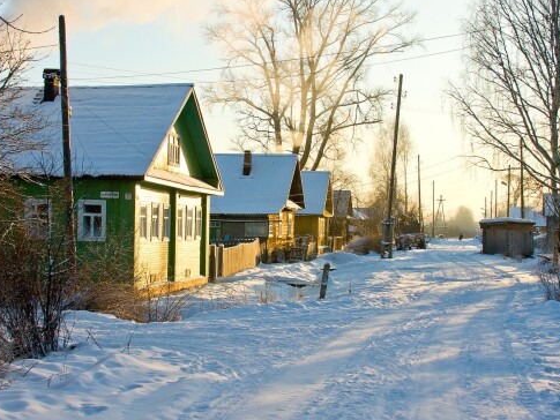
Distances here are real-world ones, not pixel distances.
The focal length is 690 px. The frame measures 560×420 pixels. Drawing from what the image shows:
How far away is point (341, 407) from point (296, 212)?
42850 millimetres

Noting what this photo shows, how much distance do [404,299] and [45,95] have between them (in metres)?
13.6

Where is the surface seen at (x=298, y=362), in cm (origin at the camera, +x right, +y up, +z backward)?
(24, -196, -893)

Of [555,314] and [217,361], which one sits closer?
[217,361]

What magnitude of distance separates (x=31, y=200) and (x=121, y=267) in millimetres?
3953

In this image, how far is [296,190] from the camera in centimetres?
4515

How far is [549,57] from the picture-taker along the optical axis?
22312 millimetres

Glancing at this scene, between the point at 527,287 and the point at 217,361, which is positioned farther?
the point at 527,287

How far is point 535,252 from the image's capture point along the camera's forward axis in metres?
51.9

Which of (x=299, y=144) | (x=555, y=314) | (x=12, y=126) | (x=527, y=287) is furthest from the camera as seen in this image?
(x=299, y=144)

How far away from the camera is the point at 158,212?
21980mm

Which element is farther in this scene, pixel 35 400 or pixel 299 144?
pixel 299 144

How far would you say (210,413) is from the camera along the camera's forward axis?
21.1 ft

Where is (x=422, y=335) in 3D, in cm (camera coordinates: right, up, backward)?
(234, -206, -1145)

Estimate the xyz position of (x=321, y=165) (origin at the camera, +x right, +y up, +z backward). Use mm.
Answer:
(3077, 3297, -51178)

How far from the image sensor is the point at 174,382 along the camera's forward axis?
7.66m

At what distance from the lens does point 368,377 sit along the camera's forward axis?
26.4ft

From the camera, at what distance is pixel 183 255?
24099 mm

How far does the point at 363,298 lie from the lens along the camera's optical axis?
685 inches

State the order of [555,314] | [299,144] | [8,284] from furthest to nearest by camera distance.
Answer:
1. [299,144]
2. [555,314]
3. [8,284]

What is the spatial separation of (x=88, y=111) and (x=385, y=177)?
2289 inches

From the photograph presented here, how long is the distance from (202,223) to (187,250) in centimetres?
241

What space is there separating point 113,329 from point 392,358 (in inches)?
183
